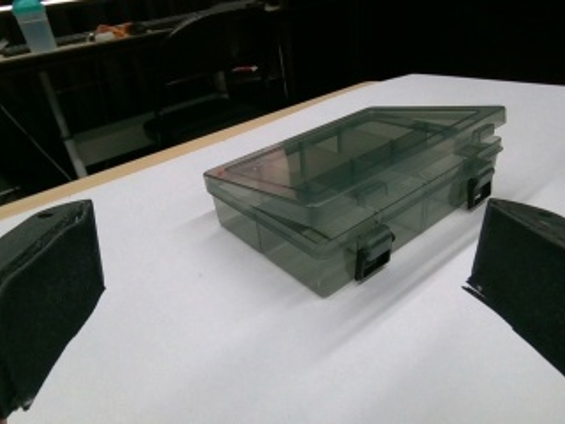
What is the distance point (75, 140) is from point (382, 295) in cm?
163.3

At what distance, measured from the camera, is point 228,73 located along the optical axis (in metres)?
1.761

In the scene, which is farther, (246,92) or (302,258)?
(246,92)

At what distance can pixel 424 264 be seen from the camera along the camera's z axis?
25.3 centimetres

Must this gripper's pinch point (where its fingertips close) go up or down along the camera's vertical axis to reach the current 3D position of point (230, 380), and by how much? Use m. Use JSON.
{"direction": "down", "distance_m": 0.083}

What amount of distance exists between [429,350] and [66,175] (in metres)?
1.860

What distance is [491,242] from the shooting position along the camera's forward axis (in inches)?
3.00

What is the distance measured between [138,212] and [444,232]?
26.2 cm

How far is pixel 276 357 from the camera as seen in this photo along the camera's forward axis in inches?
7.90

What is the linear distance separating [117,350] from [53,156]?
178.6 cm

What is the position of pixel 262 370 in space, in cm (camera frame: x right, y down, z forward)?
(-1.1, 8.1, 19.5)

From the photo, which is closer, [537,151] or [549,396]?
[549,396]

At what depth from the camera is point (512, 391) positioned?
0.174 metres

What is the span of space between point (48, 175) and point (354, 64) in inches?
57.53

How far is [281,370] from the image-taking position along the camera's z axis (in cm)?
19.4

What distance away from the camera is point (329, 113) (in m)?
0.548

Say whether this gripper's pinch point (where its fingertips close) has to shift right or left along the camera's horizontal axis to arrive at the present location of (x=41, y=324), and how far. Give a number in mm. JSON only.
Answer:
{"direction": "left", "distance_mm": 45}

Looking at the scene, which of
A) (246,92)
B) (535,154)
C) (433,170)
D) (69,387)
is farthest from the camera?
(246,92)

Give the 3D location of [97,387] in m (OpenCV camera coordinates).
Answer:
(-0.097, 0.092, 0.194)

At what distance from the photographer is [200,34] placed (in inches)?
43.16

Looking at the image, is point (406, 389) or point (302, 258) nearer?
point (406, 389)

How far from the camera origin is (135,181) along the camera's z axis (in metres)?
0.422

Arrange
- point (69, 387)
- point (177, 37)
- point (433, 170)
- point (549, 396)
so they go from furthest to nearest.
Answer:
point (177, 37)
point (433, 170)
point (69, 387)
point (549, 396)

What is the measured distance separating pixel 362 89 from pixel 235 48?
0.696 meters

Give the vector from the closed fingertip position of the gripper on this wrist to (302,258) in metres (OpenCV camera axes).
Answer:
(0.009, 0.026, 0.122)

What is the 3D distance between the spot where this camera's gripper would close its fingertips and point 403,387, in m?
0.117

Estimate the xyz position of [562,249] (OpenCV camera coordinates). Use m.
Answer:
(0.043, 0.006, 0.061)
